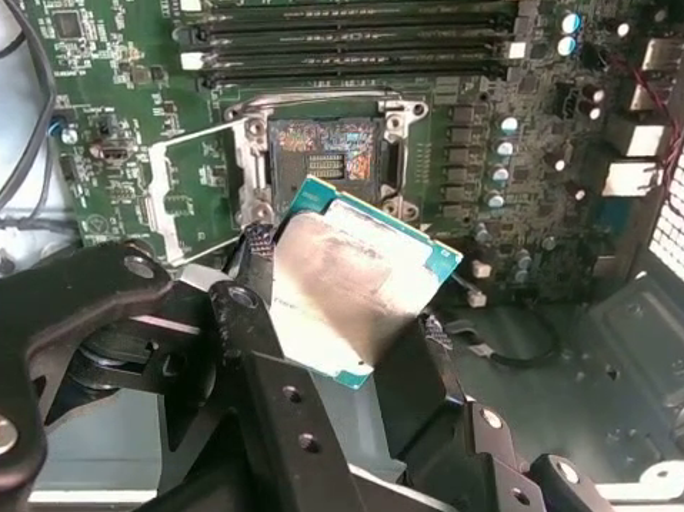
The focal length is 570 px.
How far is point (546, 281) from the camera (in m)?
0.341
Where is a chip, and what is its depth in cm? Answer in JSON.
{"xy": [67, 24], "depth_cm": 26.5}
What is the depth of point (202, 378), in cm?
10.8
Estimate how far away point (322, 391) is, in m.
0.294
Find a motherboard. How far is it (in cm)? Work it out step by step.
Position in the image: (483, 117)
Edge pixels: (62, 151), (659, 151)
Apparent span = 659 − 62 = 597 px
Real span ≈ 30.0 cm
Depth = focal length × real span / apparent span = 570 × 30.0 / 597 = 28.6 cm
